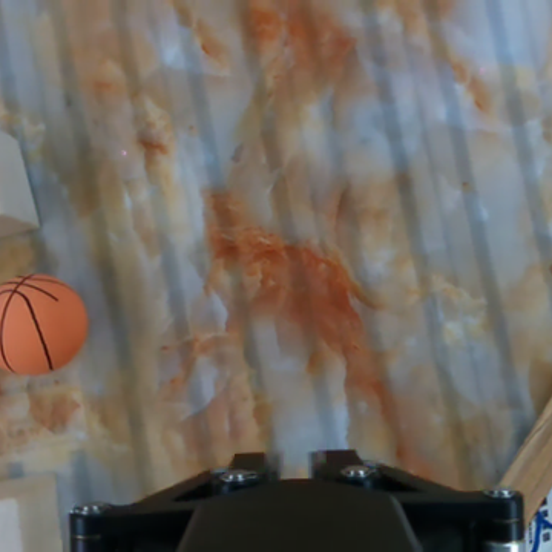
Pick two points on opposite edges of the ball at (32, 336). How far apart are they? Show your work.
Actual size: about 5.8 cm
Edges: (32, 275), (32, 374)
Apparent size = 374 - 275 = 99 px
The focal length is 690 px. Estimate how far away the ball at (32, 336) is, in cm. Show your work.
Depth = focal length * actual size / apparent size = 690 * 5.8 / 99 = 40.4 cm
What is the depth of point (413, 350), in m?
0.450
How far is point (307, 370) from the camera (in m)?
0.449
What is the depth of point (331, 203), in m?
0.454
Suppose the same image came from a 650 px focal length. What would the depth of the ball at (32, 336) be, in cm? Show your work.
Depth = focal length * actual size / apparent size = 650 * 5.8 / 99 = 38.1 cm
